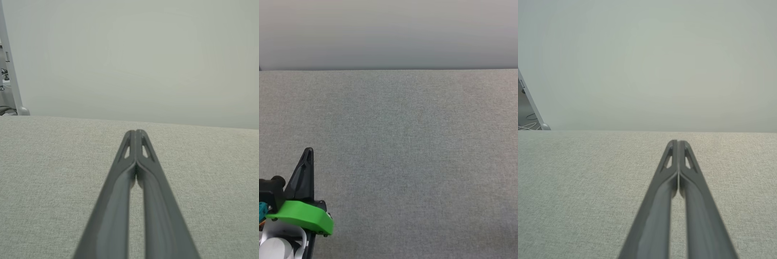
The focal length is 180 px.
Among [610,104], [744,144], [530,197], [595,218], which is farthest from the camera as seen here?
[610,104]

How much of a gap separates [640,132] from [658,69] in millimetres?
238

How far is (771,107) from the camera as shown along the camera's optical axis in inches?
20.65

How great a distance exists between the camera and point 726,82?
1.746 feet

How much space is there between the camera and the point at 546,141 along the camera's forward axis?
1.591ft

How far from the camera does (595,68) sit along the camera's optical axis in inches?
26.17

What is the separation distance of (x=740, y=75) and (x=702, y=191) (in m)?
0.546

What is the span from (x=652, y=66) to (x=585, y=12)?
26.6 centimetres

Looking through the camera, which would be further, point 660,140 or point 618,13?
point 618,13

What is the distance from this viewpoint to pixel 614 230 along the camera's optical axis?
0.779 ft

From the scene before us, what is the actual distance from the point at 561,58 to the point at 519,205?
55.8cm

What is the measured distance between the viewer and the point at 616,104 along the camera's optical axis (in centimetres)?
71.8

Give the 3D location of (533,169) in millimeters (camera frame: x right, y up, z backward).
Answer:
(-225, -79, -379)

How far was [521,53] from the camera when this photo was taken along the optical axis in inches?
29.22

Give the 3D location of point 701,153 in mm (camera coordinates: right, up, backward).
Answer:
(111, -49, -356)

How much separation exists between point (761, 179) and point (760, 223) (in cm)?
8.5

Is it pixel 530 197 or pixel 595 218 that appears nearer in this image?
pixel 595 218

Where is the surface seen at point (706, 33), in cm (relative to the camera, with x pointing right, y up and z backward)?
(16.6, 27.5, -48.5)

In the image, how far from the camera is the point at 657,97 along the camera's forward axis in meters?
0.642

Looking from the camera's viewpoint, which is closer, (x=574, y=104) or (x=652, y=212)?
(x=652, y=212)

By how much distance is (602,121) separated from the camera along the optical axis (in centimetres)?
78.7

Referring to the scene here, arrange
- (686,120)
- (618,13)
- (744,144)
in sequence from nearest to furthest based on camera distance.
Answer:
(744,144) < (618,13) < (686,120)

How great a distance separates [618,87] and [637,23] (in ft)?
0.746
